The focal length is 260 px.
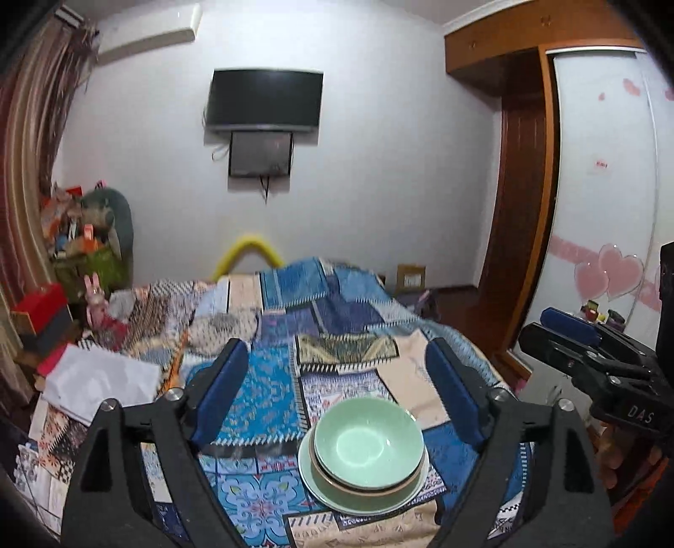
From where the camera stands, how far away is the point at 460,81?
1.65 metres

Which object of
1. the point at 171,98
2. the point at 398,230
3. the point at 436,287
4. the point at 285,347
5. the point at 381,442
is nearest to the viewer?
the point at 381,442

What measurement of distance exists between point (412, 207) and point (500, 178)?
1015 millimetres

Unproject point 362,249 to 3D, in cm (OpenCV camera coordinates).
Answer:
(18.4, -17.3, 195.3)

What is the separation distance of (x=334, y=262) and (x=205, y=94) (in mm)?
1420

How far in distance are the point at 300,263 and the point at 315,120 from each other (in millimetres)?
1022

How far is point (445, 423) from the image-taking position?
1.273ft

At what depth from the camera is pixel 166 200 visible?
4.598 ft

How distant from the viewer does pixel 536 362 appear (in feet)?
3.68

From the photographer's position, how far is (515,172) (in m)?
1.78

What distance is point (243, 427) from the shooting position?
1.199 feet

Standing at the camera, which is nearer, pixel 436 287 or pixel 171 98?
pixel 171 98

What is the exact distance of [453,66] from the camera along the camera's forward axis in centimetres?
148.2

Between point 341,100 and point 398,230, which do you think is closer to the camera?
point 341,100

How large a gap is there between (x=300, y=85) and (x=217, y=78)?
1.802 feet

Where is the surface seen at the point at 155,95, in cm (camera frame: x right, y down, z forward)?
(-124.1, -120.1, 110.6)

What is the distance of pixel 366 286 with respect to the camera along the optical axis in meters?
1.02

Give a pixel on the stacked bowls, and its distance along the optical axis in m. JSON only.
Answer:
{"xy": [367, 443], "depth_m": 0.314}
